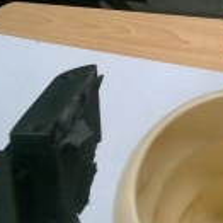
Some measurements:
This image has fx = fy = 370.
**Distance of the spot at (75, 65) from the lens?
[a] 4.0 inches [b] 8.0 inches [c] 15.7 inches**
[c]

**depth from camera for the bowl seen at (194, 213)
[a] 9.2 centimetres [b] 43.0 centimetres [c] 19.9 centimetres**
[c]

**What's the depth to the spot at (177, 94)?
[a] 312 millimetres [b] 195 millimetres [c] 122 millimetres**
[a]

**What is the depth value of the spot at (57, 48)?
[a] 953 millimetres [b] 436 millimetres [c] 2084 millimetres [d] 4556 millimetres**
[b]

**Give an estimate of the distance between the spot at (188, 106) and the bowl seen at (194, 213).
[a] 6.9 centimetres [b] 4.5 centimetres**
[a]

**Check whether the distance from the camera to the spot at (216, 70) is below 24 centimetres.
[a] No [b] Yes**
[a]

